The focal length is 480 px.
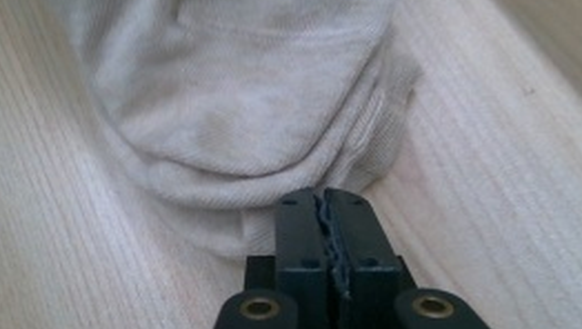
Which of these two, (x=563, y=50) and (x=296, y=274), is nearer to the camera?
(x=296, y=274)

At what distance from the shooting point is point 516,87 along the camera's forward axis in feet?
0.42

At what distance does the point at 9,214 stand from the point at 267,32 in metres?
0.09

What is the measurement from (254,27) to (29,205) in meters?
0.08

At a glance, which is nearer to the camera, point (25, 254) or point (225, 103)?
point (225, 103)

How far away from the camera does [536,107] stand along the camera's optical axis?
127mm

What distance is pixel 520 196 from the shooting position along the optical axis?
11.9cm

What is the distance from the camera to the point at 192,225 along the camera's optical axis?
0.12 m

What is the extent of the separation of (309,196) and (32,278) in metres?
0.08

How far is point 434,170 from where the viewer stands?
123mm

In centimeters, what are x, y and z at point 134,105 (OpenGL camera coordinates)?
(-3.3, 1.2, -10.2)

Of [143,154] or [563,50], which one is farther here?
[563,50]

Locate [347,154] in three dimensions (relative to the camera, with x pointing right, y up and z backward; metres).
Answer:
(0.011, 0.002, -0.095)

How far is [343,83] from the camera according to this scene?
0.09m

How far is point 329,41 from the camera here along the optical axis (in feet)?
0.32

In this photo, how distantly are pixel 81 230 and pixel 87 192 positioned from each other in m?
0.01

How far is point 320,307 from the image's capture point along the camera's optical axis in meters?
0.07

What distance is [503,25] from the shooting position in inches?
5.36

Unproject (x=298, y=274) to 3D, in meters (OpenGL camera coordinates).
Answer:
(0.001, -0.015, -0.066)

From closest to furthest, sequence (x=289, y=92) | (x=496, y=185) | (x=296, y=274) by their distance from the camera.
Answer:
(x=296, y=274)
(x=289, y=92)
(x=496, y=185)

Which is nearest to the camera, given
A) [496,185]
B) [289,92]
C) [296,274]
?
[296,274]

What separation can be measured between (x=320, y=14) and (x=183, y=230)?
6.1cm
